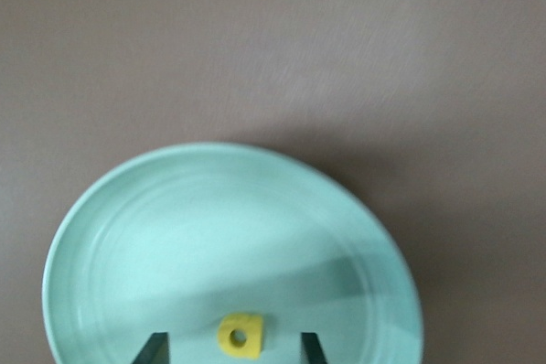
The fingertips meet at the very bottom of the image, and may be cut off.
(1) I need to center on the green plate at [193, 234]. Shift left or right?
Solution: left
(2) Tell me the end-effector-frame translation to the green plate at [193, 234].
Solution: left by 0.9 inches, up by 2.0 inches and forward by 1.1 inches
